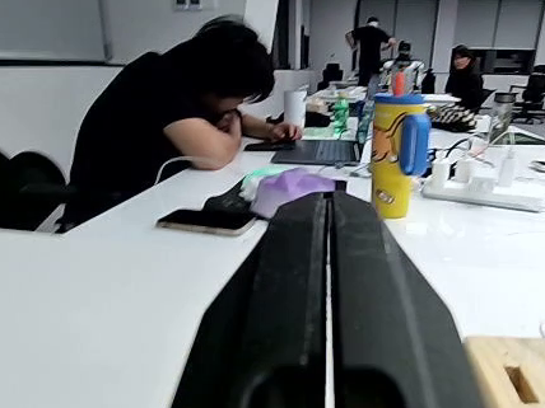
Ignore everything else; how wide is the yellow tumbler? Use m. Round it. Digits only.
=> 0.09
What depth would a depth sensor at the camera report for the yellow tumbler? Use m. Round it. Digits only.
=> 0.62
What would the yellow tumbler measure tip to tip? Use m. Round it. Digits only.
=> 0.21
